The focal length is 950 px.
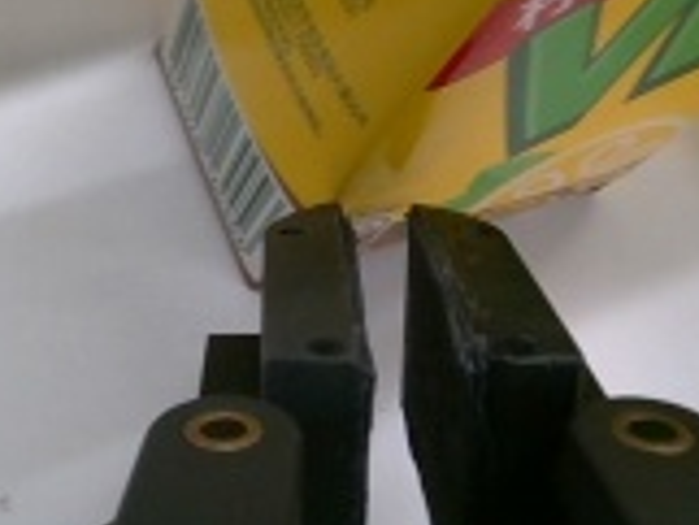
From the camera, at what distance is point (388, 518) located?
129mm

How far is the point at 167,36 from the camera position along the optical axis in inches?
5.40

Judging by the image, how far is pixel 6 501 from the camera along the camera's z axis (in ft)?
0.370

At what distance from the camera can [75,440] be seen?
0.118m

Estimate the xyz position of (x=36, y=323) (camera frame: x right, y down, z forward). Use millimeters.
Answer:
(-42, 8, 122)

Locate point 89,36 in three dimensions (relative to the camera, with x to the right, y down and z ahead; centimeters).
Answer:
(-3.8, -3.3, 13.6)

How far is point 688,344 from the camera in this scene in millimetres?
159

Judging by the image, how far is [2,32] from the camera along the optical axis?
0.127 m

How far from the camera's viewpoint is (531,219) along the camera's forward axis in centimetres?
15.7

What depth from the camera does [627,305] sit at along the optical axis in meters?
0.157

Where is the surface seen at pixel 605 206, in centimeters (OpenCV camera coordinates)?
(4.3, -0.9, 16.3)

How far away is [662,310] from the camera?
0.160m
